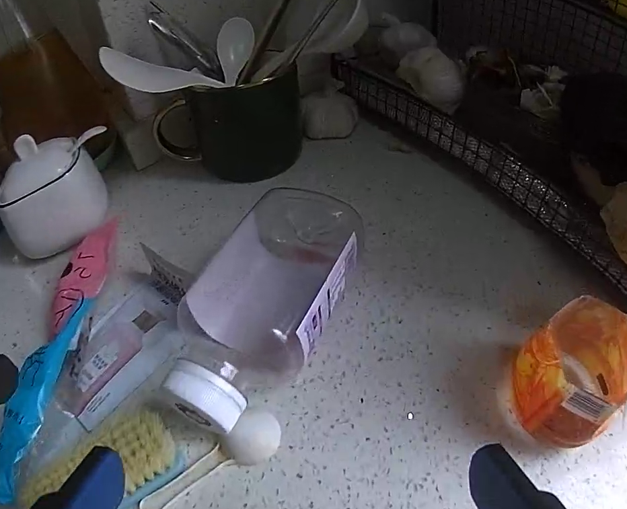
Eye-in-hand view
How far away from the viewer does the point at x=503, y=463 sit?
3.3 inches
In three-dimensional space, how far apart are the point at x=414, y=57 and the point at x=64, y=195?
11.1 inches
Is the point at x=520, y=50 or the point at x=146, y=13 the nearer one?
the point at x=146, y=13
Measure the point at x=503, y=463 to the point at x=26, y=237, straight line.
12.7 inches
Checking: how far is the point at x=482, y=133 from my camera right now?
10.8 inches
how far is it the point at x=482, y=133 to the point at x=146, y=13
11.0 inches
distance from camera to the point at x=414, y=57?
11.6 inches
